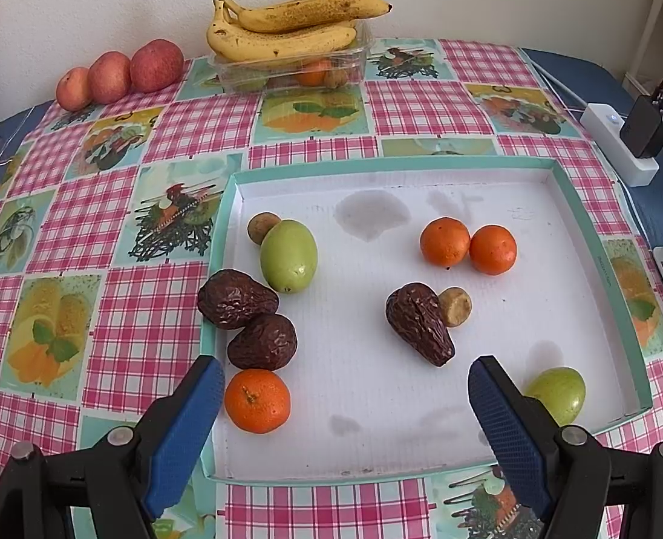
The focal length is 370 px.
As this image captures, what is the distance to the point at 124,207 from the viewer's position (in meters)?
0.318

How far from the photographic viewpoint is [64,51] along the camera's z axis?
0.418 meters

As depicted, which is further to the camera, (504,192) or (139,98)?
(139,98)

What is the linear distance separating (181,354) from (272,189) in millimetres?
151

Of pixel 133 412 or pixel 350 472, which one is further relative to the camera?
pixel 133 412

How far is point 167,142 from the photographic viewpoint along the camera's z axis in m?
0.355

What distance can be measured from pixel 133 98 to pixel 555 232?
0.540m

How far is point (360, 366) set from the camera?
22.9cm

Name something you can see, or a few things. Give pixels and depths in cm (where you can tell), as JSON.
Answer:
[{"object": "clear plastic box", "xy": [291, 68]}, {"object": "charger", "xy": [621, 143], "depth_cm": 29.8}]

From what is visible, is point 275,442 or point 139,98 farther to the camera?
point 139,98

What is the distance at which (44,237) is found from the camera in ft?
1.013

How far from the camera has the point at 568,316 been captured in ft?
0.765

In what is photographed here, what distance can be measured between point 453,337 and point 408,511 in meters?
0.116

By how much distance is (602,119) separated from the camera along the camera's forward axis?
318 millimetres

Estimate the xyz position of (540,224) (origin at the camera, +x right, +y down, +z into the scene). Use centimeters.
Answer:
(17.6, -3.8, 27.7)

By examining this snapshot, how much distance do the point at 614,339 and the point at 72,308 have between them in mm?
438

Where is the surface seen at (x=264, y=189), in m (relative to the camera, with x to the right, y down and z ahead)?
(-0.056, -0.066, 0.301)

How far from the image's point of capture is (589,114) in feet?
1.101
